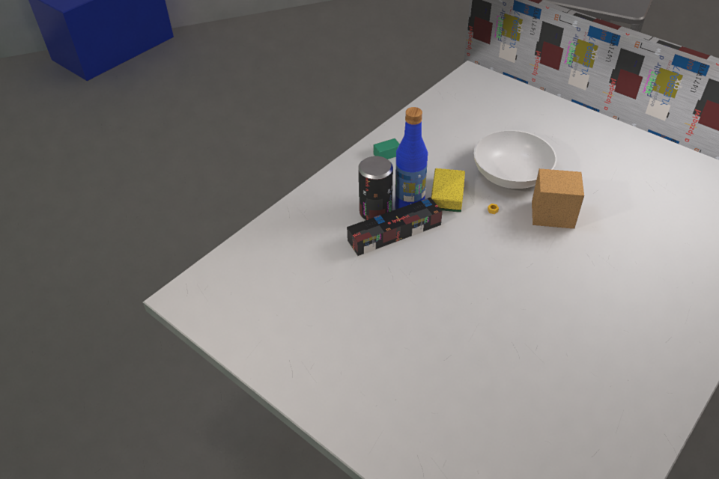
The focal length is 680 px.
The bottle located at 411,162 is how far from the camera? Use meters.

1.26 metres.

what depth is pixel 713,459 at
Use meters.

1.91 metres.

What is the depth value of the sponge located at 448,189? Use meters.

1.37 metres.

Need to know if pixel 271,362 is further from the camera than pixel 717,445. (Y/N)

N.

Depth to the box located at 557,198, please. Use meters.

1.28 metres.

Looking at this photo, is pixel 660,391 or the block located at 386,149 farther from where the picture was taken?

The block located at 386,149.

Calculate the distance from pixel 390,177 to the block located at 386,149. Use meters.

0.20 metres.

